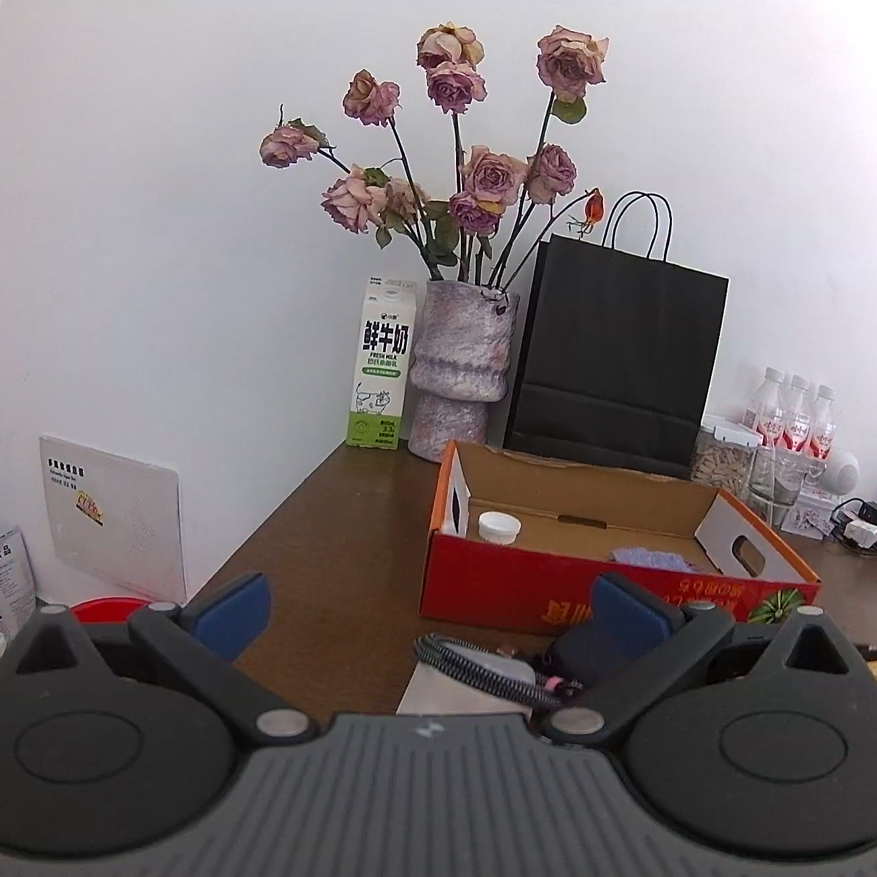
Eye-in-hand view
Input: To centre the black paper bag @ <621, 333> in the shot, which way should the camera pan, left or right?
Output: Right
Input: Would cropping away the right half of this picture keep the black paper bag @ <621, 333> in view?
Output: No
